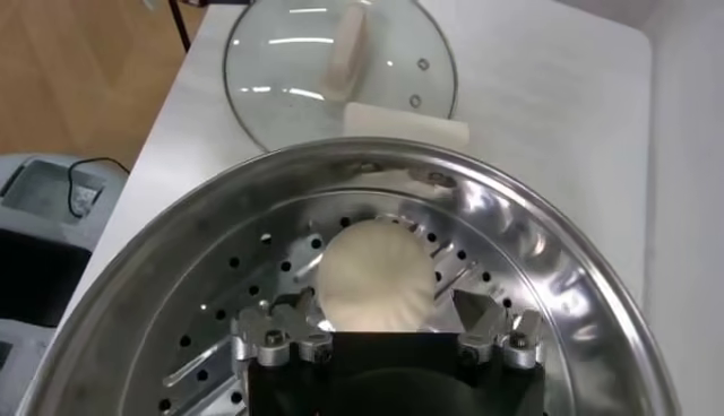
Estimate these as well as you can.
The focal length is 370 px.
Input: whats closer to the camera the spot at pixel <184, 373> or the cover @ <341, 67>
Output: the spot at pixel <184, 373>
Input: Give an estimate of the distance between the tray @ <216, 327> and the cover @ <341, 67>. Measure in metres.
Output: approximately 0.275 m
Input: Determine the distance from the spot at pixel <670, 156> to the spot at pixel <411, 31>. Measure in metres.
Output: approximately 0.360 m
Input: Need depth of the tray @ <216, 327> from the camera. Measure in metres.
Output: approximately 0.254 m
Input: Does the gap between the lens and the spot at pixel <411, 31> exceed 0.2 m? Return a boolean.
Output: true
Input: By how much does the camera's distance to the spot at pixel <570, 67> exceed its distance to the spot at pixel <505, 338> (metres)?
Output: approximately 0.346 m
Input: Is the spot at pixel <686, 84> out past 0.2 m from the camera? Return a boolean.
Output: true
